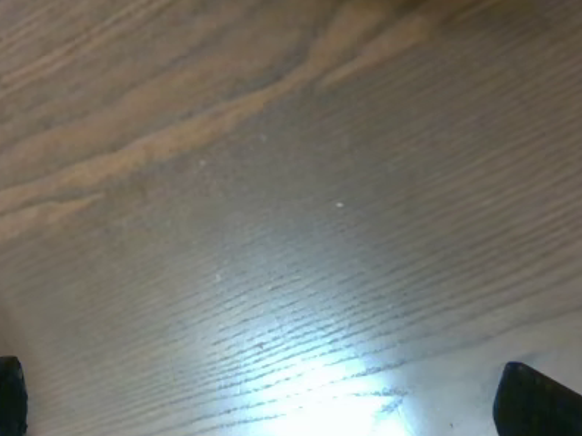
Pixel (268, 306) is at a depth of 280 mm.
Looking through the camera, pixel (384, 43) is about 251 mm away.
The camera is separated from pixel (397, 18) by 248 mm.
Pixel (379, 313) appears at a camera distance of 274 mm.
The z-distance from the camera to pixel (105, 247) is 283 mm.
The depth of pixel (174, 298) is 284 mm.
